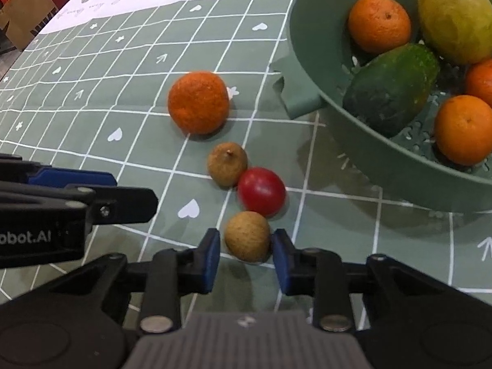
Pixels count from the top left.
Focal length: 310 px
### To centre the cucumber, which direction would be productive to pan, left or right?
right

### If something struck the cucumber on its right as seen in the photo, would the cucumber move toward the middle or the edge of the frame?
the middle

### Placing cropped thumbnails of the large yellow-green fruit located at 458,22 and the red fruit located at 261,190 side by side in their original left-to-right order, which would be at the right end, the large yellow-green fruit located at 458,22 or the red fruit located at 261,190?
the large yellow-green fruit

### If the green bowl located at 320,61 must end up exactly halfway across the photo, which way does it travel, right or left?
left

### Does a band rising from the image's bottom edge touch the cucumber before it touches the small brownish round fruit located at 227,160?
no

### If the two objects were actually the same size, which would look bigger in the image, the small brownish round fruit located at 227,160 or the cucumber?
the cucumber

